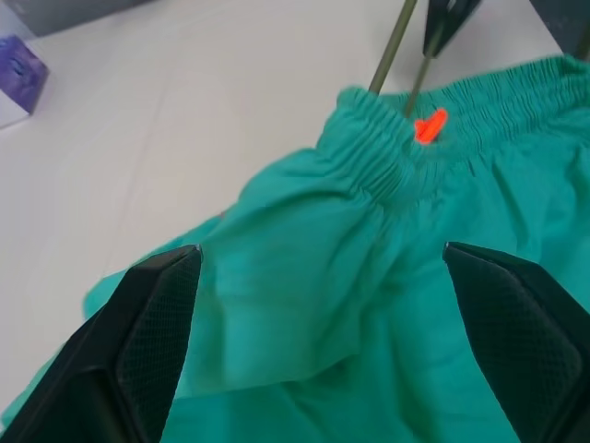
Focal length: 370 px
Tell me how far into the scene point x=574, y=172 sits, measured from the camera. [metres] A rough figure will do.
0.19
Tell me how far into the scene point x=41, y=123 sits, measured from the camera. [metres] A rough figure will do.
0.47
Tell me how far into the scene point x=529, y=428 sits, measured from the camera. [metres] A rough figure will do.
0.07
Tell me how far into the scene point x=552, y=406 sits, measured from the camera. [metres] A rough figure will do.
0.06
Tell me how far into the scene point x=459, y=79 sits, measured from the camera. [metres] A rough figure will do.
0.24
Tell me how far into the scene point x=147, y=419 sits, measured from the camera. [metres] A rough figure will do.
0.07
